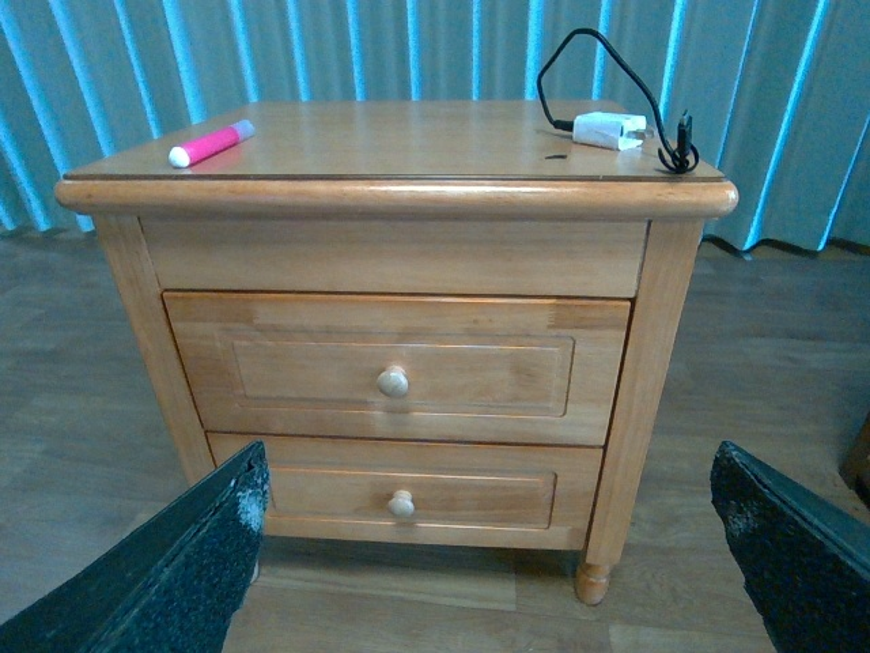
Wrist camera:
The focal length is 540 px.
Input: How far does the camera sit from the drawer at pixel 299,365?
Output: 45.9 cm
Input: The drawer at pixel 299,365, left or right of the fingertips, and how much?
Output: left 12.5 cm
